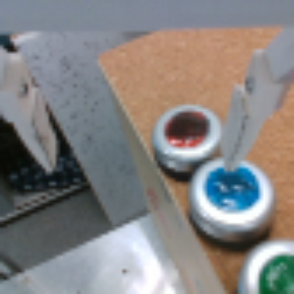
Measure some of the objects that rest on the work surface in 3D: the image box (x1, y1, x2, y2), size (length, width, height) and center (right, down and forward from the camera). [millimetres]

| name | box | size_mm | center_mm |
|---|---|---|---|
| blue silver round button | [189, 158, 276, 242] | [66, 60, 43] | [68, 48, 301] |
| blue silver round button | [150, 105, 220, 175] | [62, 61, 41] | [39, -3, 349] |

